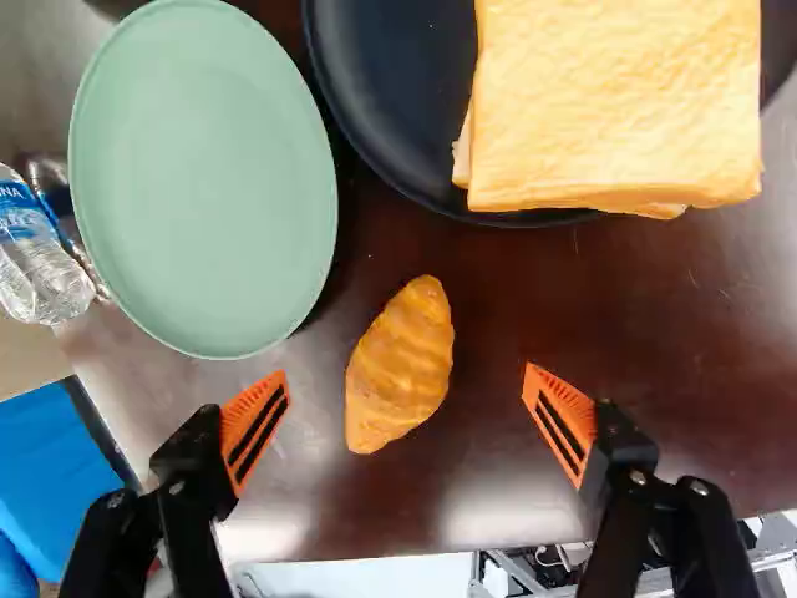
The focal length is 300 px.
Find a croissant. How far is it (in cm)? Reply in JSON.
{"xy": [400, 364], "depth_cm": 18.1}
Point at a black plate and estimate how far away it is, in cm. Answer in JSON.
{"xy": [394, 61], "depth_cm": 17.2}
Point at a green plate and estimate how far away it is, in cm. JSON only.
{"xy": [203, 168], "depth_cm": 22.5}
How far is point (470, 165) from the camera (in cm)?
14.2
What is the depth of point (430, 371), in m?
0.185
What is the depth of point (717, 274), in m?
0.161
